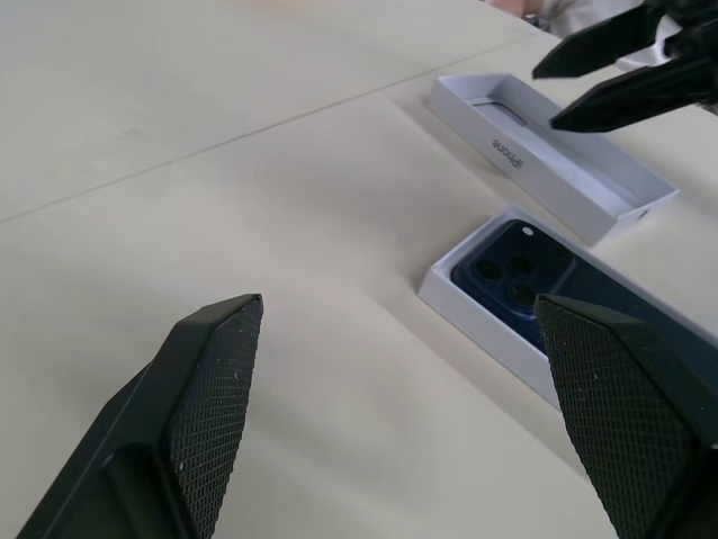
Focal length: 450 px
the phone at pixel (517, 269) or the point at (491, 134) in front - the phone at pixel (517, 269)
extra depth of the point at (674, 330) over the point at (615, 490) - 14 cm
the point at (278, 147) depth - 27 cm
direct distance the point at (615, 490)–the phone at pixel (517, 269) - 15 cm
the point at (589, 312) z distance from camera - 8 cm
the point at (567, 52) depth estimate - 26 cm
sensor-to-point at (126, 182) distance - 22 cm
